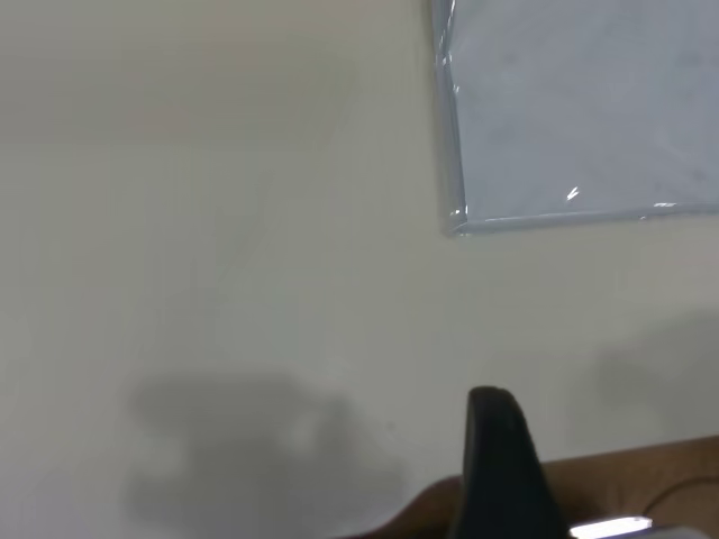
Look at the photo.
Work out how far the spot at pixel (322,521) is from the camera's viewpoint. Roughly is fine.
422 millimeters
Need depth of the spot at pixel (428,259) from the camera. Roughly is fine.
455 millimeters
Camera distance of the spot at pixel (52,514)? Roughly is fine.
399 millimeters
